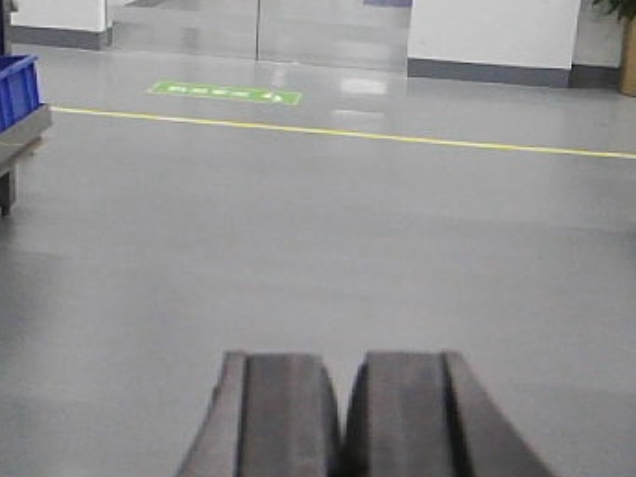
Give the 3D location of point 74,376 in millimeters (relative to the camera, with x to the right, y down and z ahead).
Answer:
(-507, 287, 1944)

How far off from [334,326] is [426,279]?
412mm

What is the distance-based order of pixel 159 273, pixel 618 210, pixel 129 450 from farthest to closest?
pixel 618 210
pixel 159 273
pixel 129 450

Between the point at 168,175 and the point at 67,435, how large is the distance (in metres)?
1.589

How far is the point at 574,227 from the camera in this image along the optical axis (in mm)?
2986

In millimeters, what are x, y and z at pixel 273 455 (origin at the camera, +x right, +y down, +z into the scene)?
(-4, 22, 94)

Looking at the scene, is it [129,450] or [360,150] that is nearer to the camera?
[129,450]

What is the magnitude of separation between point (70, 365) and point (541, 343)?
3.575 feet

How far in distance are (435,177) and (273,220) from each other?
0.801 m

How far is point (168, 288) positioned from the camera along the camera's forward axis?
2.366m

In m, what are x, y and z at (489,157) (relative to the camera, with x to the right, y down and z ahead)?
(0.704, -0.333, 3.719)

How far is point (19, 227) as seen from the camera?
8.855 ft

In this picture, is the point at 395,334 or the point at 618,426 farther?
the point at 395,334

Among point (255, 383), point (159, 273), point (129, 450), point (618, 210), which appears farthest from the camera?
point (618, 210)

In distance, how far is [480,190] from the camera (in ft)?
10.819

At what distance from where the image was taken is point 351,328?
2.226 metres

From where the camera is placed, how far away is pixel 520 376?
2.061 meters

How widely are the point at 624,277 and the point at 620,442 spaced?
887mm

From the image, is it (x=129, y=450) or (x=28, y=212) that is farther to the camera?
(x=28, y=212)

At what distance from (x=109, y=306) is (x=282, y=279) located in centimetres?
46.9

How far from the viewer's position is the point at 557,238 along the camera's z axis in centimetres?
288.6

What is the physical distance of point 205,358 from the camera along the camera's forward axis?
6.730ft

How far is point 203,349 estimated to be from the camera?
208.5cm
